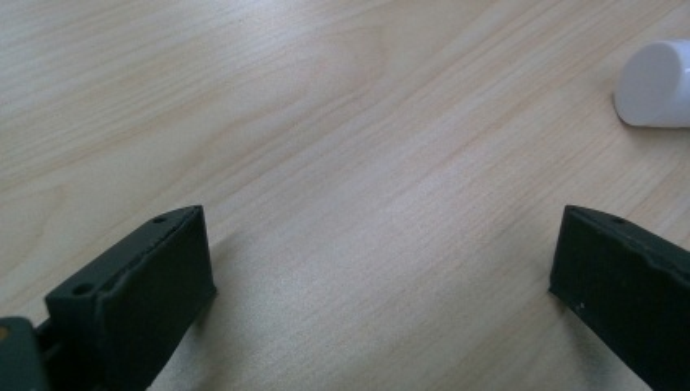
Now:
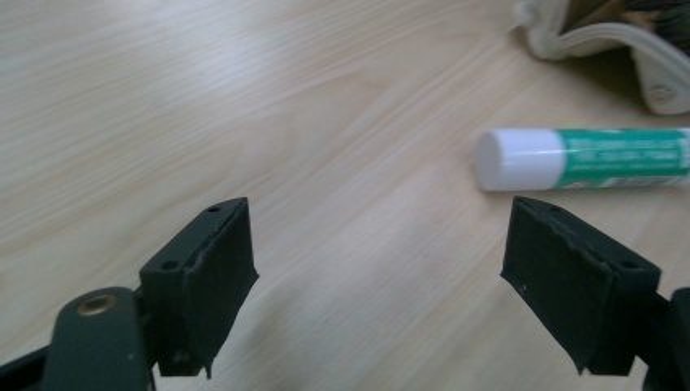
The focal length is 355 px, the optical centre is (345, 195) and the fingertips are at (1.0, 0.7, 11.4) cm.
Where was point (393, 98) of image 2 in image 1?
[505, 13]
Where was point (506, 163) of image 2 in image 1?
[684, 84]
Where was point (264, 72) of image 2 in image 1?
out of view
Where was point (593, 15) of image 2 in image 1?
out of view
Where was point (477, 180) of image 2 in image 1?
[618, 113]
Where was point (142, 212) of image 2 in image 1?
[210, 128]
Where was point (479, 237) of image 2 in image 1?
[625, 182]
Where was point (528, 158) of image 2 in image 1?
out of view
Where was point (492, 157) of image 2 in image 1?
[659, 76]
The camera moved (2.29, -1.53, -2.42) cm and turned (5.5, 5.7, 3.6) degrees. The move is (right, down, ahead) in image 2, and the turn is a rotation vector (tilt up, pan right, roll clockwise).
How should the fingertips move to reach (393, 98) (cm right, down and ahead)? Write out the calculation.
Match in image 1: (505, 13)
Lens distortion: small
Corrected for the turn = (505, 13) rotated by (-5.5, -5.7, -3.6) degrees = (449, 52)
Parallax in x = 449 - 393 = 56 px
Pixels from centre = 449 - 345 = 104 px
Depth = (focal length · move right - pixels from centre · move ahead) / parallax = (355 · 2.29 - 104 · (-2.42)) / 56 = (812.95 - (-251.68)) / 56 = 1064.63 / 56 = 19.0 cm
Right of the camera = (x - centre x) · depth / focal length = (393 - 345) · 19.0 / 355 = 2.6 cm
Down from the camera = (y - centre y) · depth / focal length = (98 - 195) · 19.0 / 355 = -5.2 cm
Offset = (right, down, depth) - fingertips = (2.6, -5.2, 19.0) - (1.0, 0.7, 11.4) = (1.6, -5.9, 7.6) cm
Is that point where the fingertips would close? no
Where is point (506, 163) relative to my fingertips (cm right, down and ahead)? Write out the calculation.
Match in image 1: (684, 84)
Lens distortion: small
Corrected for the turn = (684, 84) rotated by (-5.5, -5.7, -3.6) degrees = (609, 110)
Parallax in x = 609 - 506 = 103 px
Pixels from centre = 609 - 345 = 264 px
Depth = (focal length · move right - pixels from centre · move ahead) / parallax = (355 · 2.29 - 264 · (-2.42)) / 103 = (812.95 - (-638.88)) / 103 = 1451.83 / 103 = 14.1 cm
Right of the camera = (x - centre x) · depth / focal length = (506 - 345) · 14.1 / 355 = 6.4 cm
Down from the camera = (y - centre y) · depth / focal length = (163 - 195) · 14.1 / 355 = -1.3 cm
Offset = (right, down, depth) - fingertips = (6.4, -1.3, 14.1) - (1.0, 0.7, 11.4) = (5.4, -2.0, 2.7) cm
Is that point where the fingertips would close? no
